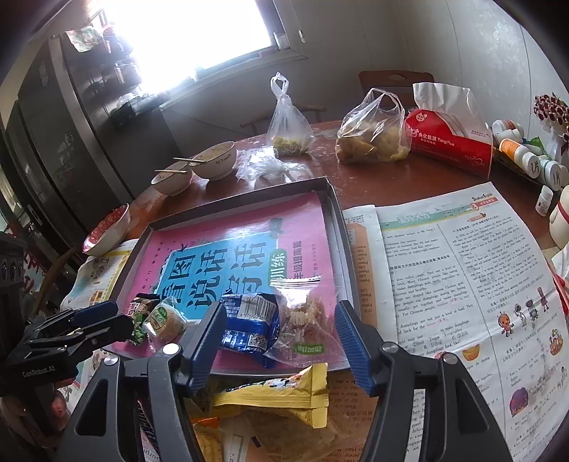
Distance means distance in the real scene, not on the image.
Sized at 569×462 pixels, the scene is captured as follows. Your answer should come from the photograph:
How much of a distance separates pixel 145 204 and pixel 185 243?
341 millimetres

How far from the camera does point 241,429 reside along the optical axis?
13.1 centimetres

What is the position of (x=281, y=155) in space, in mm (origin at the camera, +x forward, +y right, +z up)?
(452, -2, 207)

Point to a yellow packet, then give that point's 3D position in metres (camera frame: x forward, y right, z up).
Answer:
[281,391], at (0.107, 0.000, -0.082)

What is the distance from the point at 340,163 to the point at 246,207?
7.74 inches

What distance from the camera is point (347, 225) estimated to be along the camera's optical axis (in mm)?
249

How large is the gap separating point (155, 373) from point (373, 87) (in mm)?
1188

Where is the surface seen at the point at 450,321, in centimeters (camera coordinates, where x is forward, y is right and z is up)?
(14.2, 14.8, -6.4)

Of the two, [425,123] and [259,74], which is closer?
[425,123]

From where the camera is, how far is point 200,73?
927 mm

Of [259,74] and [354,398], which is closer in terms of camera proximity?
[354,398]

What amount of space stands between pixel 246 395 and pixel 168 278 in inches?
8.00

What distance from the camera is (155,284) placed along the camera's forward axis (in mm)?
262

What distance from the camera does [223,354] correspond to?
17.1 centimetres

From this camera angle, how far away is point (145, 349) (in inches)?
7.55

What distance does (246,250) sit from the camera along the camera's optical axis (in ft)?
0.840

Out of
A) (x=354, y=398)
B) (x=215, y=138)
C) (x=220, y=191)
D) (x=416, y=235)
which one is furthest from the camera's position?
(x=215, y=138)

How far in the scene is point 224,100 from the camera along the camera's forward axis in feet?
3.331

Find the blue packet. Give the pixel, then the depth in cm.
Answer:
[249,320], 16.5 cm
